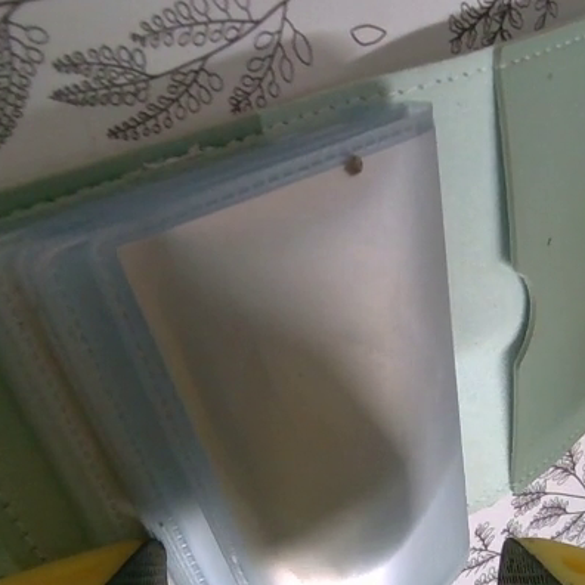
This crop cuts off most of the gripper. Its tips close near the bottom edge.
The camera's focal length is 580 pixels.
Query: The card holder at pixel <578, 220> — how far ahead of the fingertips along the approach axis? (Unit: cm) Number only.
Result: 5.9
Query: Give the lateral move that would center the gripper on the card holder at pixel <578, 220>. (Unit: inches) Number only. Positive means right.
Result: +2.2
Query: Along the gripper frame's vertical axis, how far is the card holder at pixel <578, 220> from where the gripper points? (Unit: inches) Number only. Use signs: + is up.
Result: +1.7
